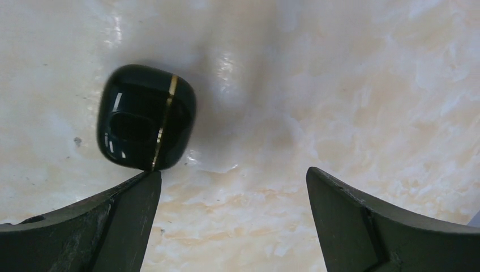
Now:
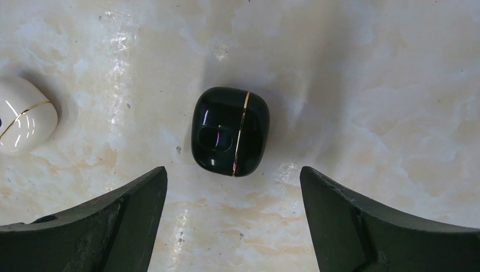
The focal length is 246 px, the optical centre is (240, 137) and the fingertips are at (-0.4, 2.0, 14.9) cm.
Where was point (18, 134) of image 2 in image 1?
out of view
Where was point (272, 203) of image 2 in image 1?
[196, 193]
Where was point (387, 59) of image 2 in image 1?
[306, 47]
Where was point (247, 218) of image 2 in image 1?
[168, 212]
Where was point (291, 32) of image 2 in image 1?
[218, 7]
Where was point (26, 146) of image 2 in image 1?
out of view
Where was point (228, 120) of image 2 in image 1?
[147, 106]
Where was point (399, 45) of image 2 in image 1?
[317, 34]
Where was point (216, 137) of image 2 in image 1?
[131, 125]
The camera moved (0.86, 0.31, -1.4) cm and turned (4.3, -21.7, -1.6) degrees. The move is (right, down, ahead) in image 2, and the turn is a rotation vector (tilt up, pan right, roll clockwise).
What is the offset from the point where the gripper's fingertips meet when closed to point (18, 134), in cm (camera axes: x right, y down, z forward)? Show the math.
Match in image 1: out of view, so can't triangulate
Depth: about 15.7 cm
Right of the camera: about -14.4 cm
Down from the camera: about -0.2 cm
From the fingertips = (right, down, depth) - fingertips = (-14.4, -0.2, 15.7) - (-0.4, 2.0, 14.9) = (-14.0, -2.2, 0.8) cm
Between the fingers? no
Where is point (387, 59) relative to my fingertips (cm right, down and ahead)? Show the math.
Match in image 1: (306, 47)
Lens distortion: small
Corrected for the turn = (306, 47) rotated by (-4.3, 21.7, 1.6) degrees = (423, 55)
Shift in x = 423 - 387 = 36 px
Pixels from centre = 423 - 240 = 183 px
Depth = (focal length * move right - pixels from centre * move ahead) / shift = (246 * 0.86 - 183 * (-1.4)) / 36 = (211.56 - (-256.2)) / 36 = 467.76 / 36 = 13.0 cm
Right of the camera: about 7.9 cm
Down from the camera: about -4.2 cm
From the fingertips = (right, down, depth) - fingertips = (7.9, -4.2, 13.0) - (-0.4, 2.0, 14.9) = (8.3, -6.2, -1.9) cm
Between the fingers? no
